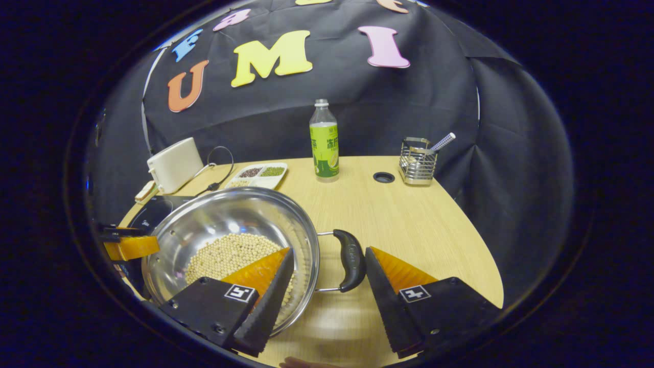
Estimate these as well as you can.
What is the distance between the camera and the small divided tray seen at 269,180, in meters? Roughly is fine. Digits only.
0.40

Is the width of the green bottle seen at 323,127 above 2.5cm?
Yep.

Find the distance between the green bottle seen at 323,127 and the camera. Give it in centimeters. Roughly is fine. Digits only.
33

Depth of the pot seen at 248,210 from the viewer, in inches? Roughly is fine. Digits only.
10

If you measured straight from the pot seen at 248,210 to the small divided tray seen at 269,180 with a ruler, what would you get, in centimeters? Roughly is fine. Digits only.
17

